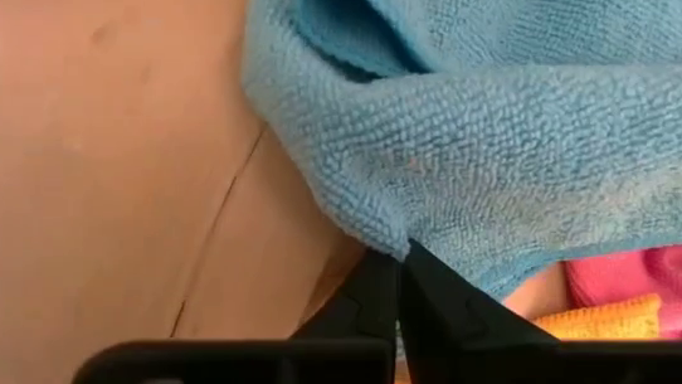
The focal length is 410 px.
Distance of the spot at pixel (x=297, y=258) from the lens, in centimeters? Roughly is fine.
10

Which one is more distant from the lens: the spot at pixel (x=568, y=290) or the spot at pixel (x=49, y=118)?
spot at pixel (x=568, y=290)

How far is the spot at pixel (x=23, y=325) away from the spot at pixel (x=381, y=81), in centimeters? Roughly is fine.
9

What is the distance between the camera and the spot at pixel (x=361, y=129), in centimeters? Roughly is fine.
9

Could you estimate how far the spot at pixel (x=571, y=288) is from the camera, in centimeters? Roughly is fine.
14

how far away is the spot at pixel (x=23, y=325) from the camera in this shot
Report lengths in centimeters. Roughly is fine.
8

